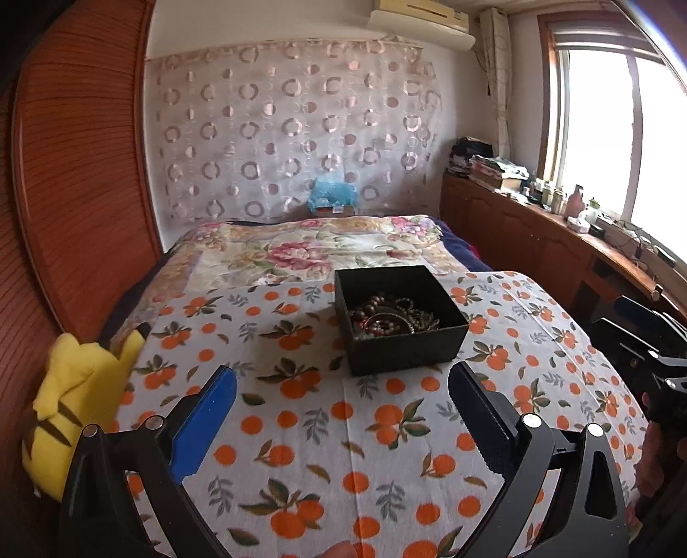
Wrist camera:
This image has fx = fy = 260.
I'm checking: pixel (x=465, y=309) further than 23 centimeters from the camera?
Yep.

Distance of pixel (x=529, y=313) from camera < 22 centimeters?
Nope.

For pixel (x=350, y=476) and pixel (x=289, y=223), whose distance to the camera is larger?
Pixel (x=289, y=223).

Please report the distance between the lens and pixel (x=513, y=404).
Approx. 22.8 centimeters.

